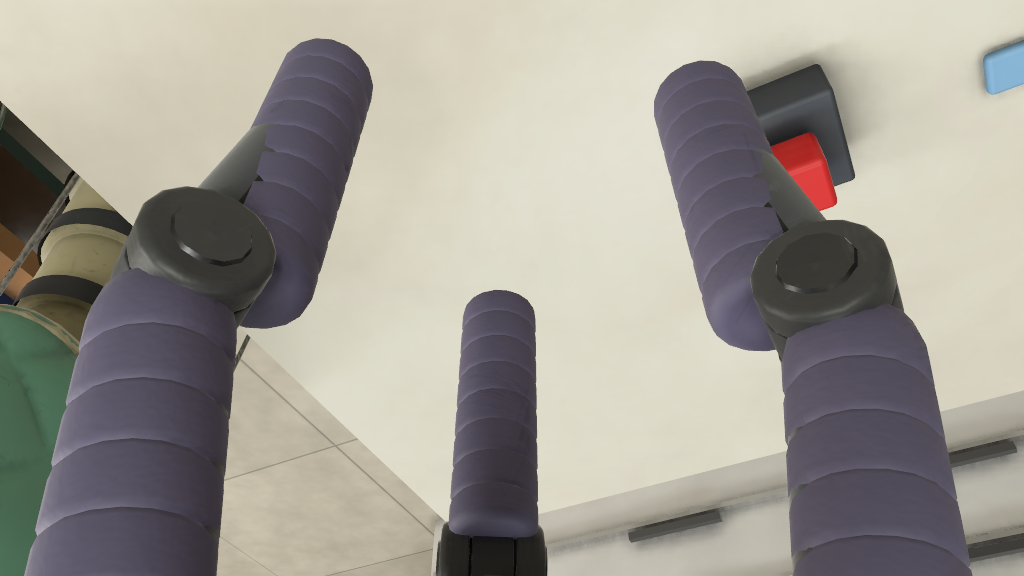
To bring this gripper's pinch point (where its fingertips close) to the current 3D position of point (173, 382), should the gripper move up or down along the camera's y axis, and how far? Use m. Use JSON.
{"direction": "down", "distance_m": 0.019}

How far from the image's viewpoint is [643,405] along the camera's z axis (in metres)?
0.899

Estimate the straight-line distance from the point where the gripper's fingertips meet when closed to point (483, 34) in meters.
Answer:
0.501

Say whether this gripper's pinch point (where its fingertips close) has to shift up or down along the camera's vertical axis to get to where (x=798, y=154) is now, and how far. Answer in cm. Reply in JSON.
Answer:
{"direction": "up", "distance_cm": 8.3}

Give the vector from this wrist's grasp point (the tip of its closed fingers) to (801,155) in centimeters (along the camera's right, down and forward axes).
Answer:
(20.5, -8.2, 45.4)

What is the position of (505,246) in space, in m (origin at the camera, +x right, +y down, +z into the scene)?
(-0.006, -0.037, 0.741)

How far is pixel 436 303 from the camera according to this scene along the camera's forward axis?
79.2 centimetres

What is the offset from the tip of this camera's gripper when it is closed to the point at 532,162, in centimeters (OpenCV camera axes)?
(1.7, -9.2, 54.7)

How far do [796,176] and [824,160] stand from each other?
2.1cm

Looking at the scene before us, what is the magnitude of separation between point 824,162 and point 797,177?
0.020 m

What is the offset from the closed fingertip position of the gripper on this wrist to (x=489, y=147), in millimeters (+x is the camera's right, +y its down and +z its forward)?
(-18, -102, 538)

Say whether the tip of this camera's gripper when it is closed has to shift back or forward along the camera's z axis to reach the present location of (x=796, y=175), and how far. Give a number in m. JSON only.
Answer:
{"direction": "forward", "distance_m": 0.451}

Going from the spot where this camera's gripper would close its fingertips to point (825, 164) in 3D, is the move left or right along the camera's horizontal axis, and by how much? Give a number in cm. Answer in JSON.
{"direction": "right", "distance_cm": 21.9}

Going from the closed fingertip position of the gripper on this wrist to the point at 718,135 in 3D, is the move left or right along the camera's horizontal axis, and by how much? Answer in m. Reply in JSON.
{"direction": "right", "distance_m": 0.028}

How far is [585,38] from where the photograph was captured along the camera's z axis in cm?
60.1

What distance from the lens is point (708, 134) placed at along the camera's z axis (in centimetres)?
10.8

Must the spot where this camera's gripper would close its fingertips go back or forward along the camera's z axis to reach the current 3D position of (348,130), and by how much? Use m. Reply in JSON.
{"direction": "back", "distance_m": 0.018}

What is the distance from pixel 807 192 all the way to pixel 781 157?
0.031 metres

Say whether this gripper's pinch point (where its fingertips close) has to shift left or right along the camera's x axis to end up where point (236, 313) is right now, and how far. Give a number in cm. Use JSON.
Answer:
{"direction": "left", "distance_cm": 2.7}

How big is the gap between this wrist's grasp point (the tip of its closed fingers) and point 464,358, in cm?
3.1
